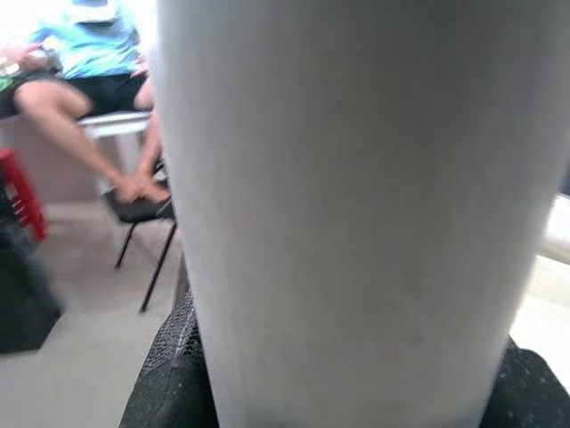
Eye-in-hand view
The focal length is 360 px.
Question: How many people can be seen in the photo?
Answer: There is one person in view.

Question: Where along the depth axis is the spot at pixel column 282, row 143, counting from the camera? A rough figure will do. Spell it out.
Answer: forty-five millimetres

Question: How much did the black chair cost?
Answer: Can't tell from the photo.

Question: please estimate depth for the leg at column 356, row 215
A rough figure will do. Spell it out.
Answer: forty-seven millimetres

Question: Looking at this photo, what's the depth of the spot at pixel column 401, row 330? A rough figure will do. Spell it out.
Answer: fifty-four millimetres

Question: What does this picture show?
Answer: A large, smooth grey surface fills the middle of the view, with a blurry room behind it where someone in a blue top and dark shorts sits with their bare feet on a black chair.

